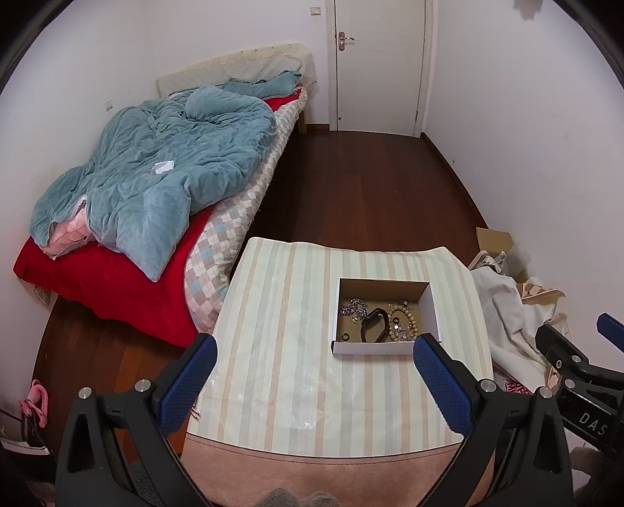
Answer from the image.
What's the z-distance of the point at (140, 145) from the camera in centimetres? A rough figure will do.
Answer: 96 cm.
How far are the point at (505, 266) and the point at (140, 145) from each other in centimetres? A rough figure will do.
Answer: 197 cm.
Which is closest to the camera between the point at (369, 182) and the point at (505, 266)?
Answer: The point at (505, 266).
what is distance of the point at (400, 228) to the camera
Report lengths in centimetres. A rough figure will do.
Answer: 123 cm.
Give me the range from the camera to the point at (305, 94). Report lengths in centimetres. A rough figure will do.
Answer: 158 cm.
